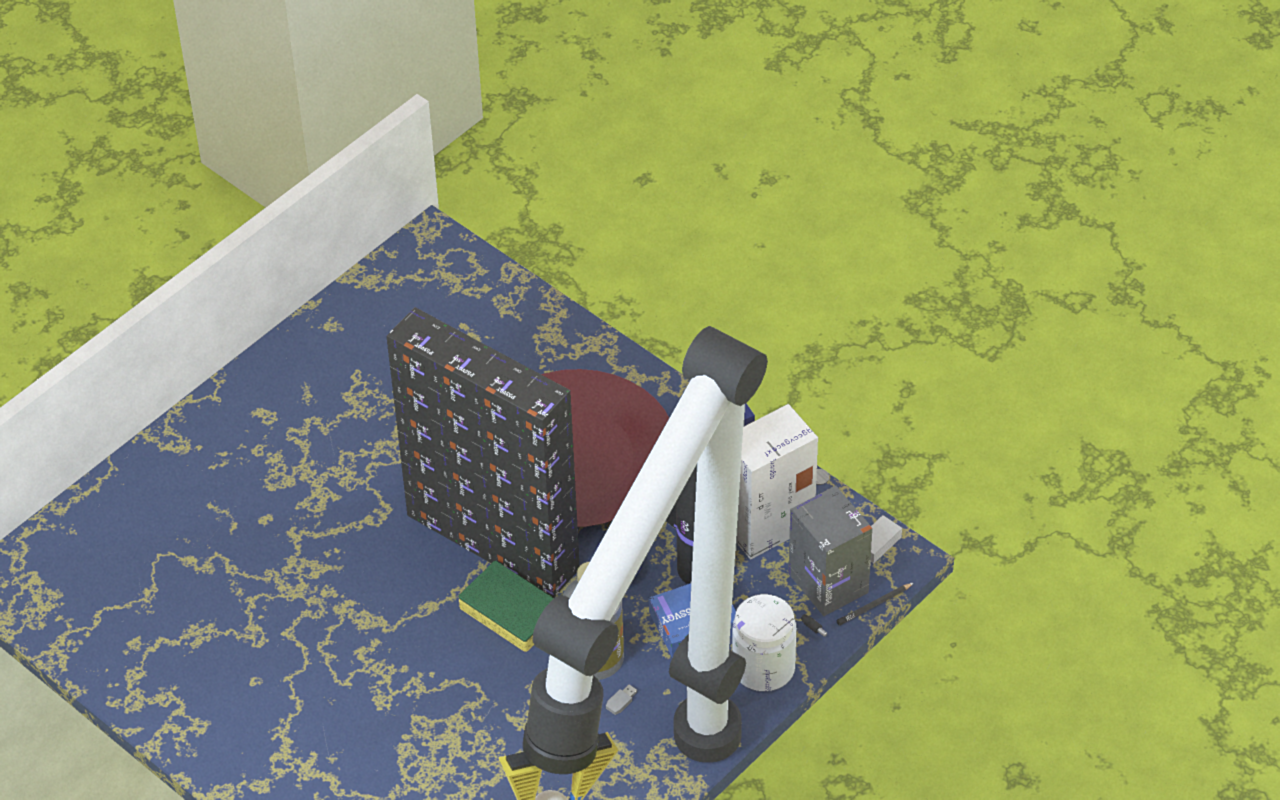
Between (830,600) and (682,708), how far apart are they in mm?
228

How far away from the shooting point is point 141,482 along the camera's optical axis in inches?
151.98

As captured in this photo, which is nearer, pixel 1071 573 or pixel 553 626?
pixel 553 626

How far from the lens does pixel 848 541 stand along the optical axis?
363.4 centimetres

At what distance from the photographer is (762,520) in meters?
3.728

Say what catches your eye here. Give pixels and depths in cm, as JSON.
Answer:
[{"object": "pencil", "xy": [872, 604], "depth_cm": 371.8}, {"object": "plug", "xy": [813, 624], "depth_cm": 369.7}]

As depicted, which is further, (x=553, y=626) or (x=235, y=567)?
(x=235, y=567)

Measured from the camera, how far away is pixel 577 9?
5.553m

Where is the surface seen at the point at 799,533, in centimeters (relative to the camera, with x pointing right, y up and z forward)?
(18.0, -15.0, 367.1)

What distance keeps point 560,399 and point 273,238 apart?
57.0cm

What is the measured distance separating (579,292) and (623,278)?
0.075m

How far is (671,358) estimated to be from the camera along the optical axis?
16.556 feet

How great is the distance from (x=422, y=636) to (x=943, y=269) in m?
1.688

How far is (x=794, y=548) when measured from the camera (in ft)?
12.153

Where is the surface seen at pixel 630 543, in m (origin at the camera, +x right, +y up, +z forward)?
(-0.009, -0.139, 3.144)

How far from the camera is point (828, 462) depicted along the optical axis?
4908 millimetres

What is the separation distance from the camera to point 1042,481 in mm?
4878
